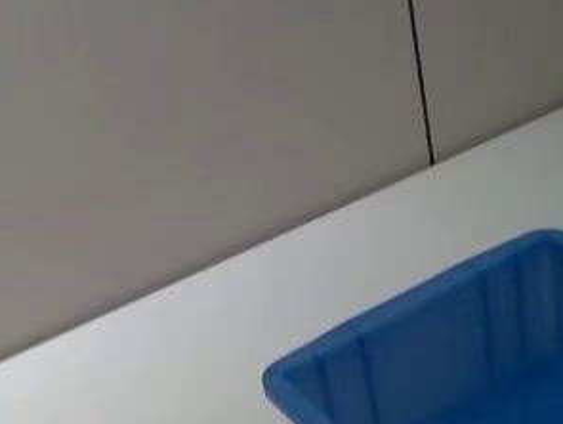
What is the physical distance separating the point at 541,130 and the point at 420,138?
11.2cm

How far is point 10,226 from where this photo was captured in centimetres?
50.3

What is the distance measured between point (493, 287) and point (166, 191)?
26.8cm

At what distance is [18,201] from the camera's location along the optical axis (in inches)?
19.78

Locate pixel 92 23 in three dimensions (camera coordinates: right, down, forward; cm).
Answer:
(-12.6, -12.5, 50.1)

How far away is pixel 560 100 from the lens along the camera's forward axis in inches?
28.84

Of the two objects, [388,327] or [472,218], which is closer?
[388,327]

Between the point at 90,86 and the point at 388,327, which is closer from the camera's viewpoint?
the point at 388,327

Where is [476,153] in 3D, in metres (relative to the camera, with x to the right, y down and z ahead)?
(0.167, -0.049, 0.673)

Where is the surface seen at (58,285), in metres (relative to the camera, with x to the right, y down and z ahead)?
(-0.162, 0.053, 0.532)

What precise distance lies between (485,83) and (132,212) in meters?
0.337

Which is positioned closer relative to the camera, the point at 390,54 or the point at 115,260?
the point at 115,260

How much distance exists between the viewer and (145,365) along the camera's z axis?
0.477 metres

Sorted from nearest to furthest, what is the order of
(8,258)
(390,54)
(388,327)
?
(388,327), (8,258), (390,54)

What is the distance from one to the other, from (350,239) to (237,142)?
0.113 metres

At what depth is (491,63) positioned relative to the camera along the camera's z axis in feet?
2.237

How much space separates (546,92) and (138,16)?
0.400m

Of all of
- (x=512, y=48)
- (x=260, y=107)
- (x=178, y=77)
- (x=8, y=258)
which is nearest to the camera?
(x=8, y=258)

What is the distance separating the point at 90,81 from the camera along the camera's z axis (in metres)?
0.509

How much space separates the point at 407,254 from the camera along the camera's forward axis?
1.784 feet

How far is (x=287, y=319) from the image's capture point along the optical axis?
495 millimetres

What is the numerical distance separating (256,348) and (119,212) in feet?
0.496

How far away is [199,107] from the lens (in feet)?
1.821
